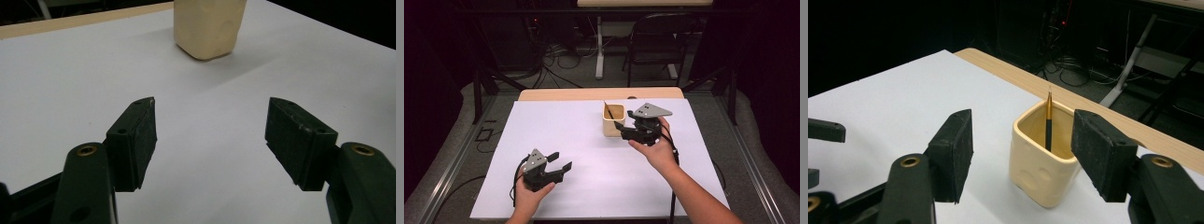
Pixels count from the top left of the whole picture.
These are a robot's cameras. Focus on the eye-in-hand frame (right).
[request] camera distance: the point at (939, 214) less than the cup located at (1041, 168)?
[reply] nope
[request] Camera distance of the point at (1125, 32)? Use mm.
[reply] It's 1644 millimetres away.
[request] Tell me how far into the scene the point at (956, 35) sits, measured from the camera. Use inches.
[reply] Depth: 63.3 inches.
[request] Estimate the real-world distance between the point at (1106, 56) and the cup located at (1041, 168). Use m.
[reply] About 1.993 metres.
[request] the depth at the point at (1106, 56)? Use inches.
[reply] Close to 74.6 inches.
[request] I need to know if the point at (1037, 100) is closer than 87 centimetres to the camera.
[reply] yep
